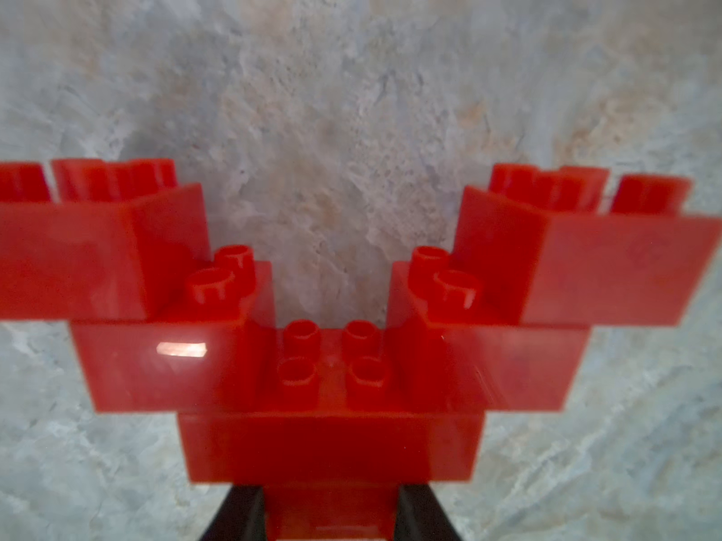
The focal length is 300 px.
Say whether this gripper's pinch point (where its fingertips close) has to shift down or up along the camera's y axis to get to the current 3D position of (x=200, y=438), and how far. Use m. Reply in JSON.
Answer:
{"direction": "up", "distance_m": 0.017}

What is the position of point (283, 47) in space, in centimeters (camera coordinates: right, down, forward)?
(-2.2, -5.8, 8.3)

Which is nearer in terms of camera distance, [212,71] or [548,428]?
[212,71]

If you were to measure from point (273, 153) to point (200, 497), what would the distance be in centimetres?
13.0

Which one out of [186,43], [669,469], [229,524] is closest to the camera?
[229,524]

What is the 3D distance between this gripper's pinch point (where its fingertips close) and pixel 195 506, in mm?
79

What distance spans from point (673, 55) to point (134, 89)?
15.7 cm

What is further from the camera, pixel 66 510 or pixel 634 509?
pixel 634 509

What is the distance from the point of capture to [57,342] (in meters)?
0.096

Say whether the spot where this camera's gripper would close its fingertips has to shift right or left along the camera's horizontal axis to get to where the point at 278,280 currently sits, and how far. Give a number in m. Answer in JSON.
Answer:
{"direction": "left", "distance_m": 0.021}

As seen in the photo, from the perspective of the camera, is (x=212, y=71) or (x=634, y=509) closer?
(x=212, y=71)

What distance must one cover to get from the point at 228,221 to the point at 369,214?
4.5 cm

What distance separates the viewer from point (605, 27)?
9.4cm

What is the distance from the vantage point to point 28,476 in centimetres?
10.8

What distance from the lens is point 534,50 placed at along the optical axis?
92mm

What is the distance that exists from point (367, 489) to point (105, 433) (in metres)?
0.105

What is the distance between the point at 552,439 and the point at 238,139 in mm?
163

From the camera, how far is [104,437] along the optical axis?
10.7cm

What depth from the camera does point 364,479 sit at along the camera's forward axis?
0.070 metres

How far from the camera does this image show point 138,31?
0.253ft

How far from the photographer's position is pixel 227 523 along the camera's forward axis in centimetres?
5.9

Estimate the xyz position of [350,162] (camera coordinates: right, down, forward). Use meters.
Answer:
(-0.004, -0.031, 0.093)

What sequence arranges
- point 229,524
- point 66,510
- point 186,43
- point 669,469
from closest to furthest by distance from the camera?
point 229,524 < point 186,43 < point 66,510 < point 669,469

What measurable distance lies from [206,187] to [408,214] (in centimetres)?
6.3

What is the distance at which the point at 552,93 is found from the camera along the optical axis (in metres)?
0.096

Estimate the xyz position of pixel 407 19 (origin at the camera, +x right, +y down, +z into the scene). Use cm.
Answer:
(1.2, -6.5, 8.6)

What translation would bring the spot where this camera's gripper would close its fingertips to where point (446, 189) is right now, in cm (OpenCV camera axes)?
(3.4, -7.5, 0.5)
